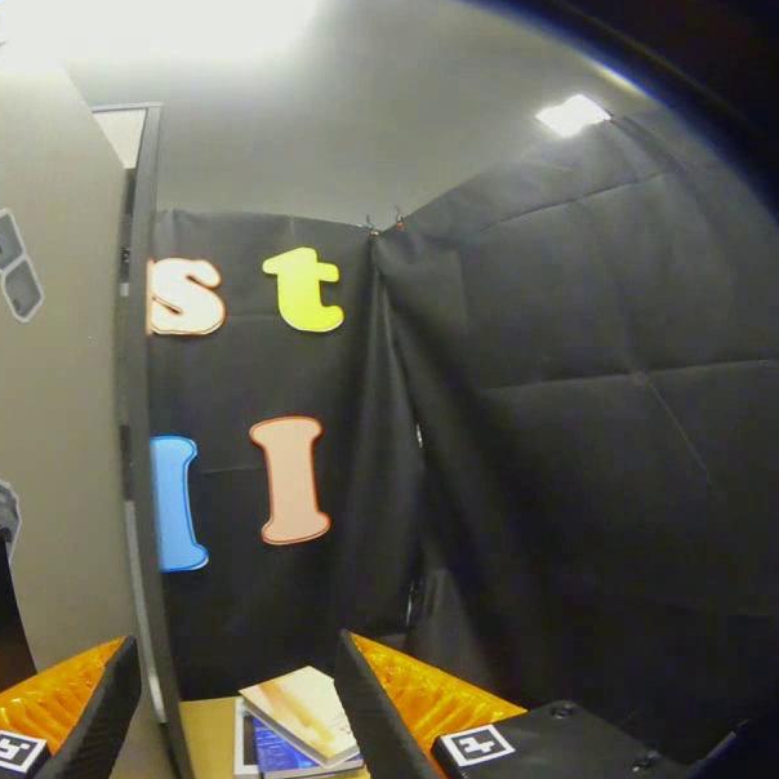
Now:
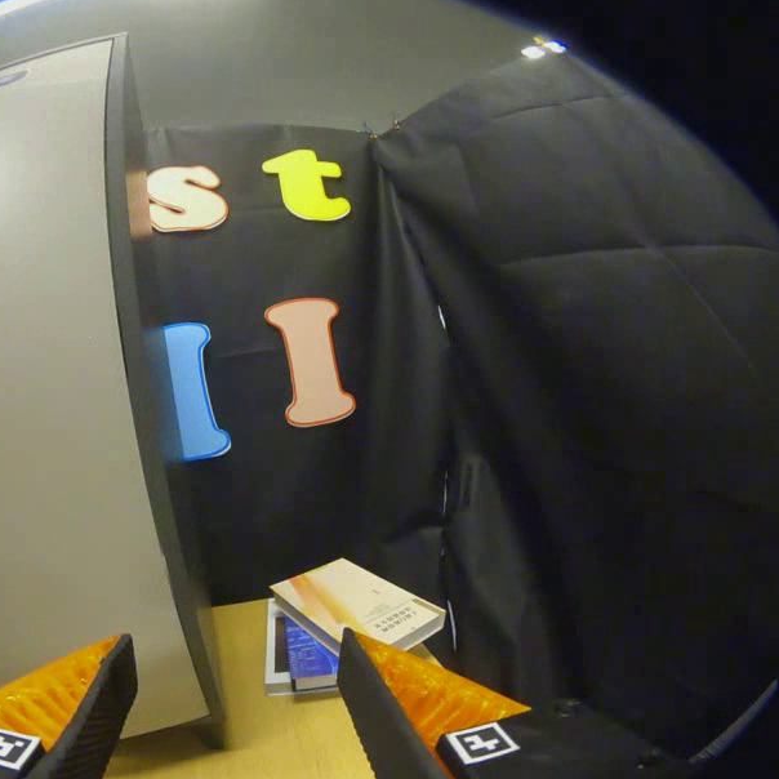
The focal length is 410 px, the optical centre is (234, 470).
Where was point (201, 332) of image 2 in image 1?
[187, 447]
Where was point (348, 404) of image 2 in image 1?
[323, 523]
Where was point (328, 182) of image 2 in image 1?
[324, 287]
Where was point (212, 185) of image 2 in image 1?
[212, 283]
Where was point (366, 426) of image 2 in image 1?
[338, 544]
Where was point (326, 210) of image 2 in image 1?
[319, 320]
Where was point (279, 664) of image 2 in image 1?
[247, 758]
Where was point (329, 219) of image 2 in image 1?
[321, 330]
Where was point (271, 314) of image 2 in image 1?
[256, 431]
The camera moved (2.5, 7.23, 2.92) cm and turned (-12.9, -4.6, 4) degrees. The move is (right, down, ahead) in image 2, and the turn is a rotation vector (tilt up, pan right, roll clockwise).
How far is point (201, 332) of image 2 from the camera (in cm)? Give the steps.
Same point in image 1: (187, 447)
Lens distortion: too large to triangulate
Depth ≈ 71.3 cm
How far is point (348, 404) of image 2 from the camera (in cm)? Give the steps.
Same point in image 1: (323, 523)
Lens distortion: too large to triangulate
Depth ≈ 87.0 cm
